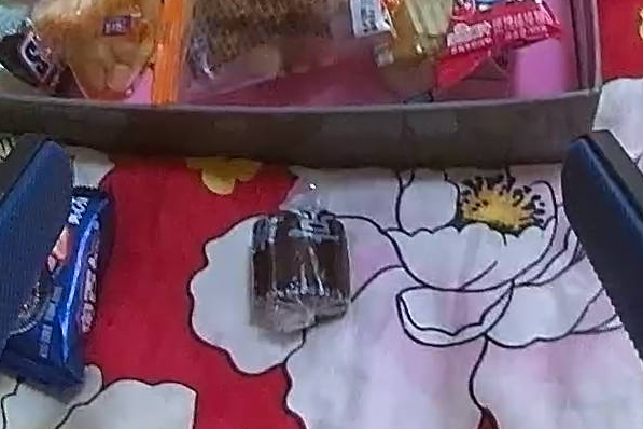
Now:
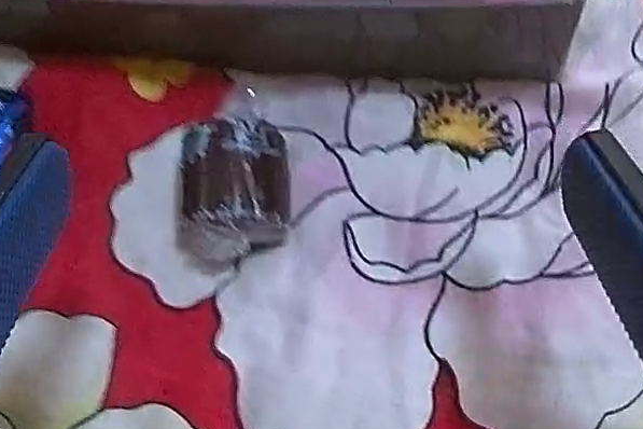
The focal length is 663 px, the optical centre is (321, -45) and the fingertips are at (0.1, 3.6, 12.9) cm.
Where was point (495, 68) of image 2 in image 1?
[527, 154]
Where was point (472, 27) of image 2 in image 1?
[505, 121]
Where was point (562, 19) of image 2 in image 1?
[585, 107]
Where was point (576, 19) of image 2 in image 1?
[597, 105]
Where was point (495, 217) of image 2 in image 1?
[530, 284]
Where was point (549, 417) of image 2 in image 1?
out of view
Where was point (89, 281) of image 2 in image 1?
[171, 354]
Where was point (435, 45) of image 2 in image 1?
[473, 138]
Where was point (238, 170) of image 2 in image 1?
[303, 254]
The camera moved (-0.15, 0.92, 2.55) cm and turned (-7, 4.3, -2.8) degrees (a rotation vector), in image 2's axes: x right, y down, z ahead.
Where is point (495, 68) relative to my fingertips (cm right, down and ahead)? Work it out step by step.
In image 1: (527, 154)
Lens distortion: too large to triangulate
Depth ≈ 17.4 cm
Right of the camera ≈ 4.7 cm
Down from the camera ≈ 3.1 cm
From the fingertips = (right, down, depth) - fingertips = (4.7, 3.1, 17.4) - (0.1, 3.6, 12.9) = (4.6, -0.5, 4.5) cm
Would closing now pinch that exact spot? no
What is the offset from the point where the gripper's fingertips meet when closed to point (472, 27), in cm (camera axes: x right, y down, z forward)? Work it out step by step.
In image 1: (505, 121)
Lens distortion: too large to triangulate
Depth ≈ 16.2 cm
Right of the camera = (x - centre x) · depth / focal length = (472 - 321) · 16.2 / 663 = 3.7 cm
Down from the camera = (y - centre y) · depth / focal length = (27 - (-45)) · 16.2 / 663 = 1.8 cm
From the fingertips = (right, down, depth) - fingertips = (3.7, 1.8, 16.2) - (0.1, 3.6, 12.9) = (3.6, -1.8, 3.3) cm
Would closing now pinch that exact spot? no
